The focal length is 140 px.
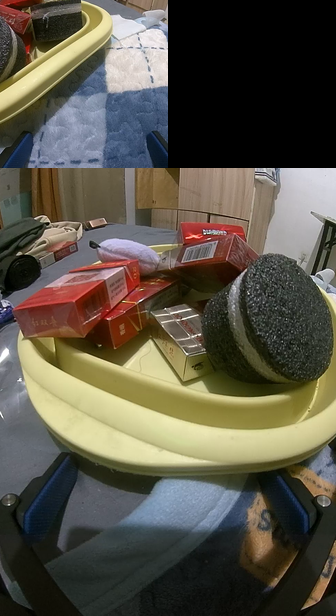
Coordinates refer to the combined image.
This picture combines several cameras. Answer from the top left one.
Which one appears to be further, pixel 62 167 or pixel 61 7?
pixel 61 7

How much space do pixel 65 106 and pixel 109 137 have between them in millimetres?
47

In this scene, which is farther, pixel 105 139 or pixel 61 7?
pixel 61 7

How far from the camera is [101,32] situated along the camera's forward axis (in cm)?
13.7

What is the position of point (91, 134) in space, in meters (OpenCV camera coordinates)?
(0.006, 0.040, 0.105)

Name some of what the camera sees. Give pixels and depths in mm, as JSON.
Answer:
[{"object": "fleecy blanket", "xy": [133, 97], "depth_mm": 125}]

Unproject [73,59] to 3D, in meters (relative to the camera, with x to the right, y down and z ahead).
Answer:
(-0.008, -0.020, 0.112)

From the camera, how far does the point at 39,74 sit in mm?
98

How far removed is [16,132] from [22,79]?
4.8cm

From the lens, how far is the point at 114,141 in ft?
0.329

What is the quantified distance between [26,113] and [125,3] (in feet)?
6.151

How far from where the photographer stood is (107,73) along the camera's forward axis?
0.478 feet

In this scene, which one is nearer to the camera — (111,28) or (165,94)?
(165,94)

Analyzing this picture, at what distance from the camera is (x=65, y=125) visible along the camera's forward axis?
0.363 ft

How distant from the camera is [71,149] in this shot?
0.098 m

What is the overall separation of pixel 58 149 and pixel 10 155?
4.0 centimetres

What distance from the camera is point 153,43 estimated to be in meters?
0.180

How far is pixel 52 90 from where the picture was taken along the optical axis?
13.2cm
